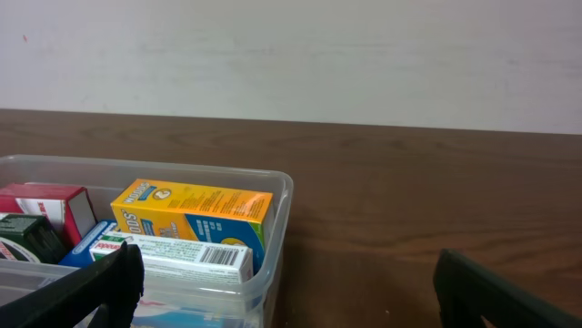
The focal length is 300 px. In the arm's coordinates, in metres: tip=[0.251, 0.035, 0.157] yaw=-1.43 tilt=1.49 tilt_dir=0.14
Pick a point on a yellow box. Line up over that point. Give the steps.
Yellow box: pixel (213, 214)
Going straight down, the gripper lands: below the image
Error right in the image ≈ -0.066 m
Error up in the image ≈ 0.121 m
Image right, in the arm's axes = (cos(yaw), sin(yaw)) = (cos(-1.43), sin(-1.43)) = (0.140, -0.990)
Image up, in the arm's axes = (-sin(yaw), cos(yaw)) = (0.990, 0.140)
Move = error right × image right + error up × image up = -0.066 × (0.140, -0.990) + 0.121 × (0.990, 0.140) = (0.111, 0.082) m
New position = tip + move = (0.251, 0.035) + (0.111, 0.082) = (0.362, 0.117) m
Distance to move = √(0.111² + 0.082²) = 0.138 m
Already lined up (within 0.02 m)? 0.138 ≥ 0.02, so no
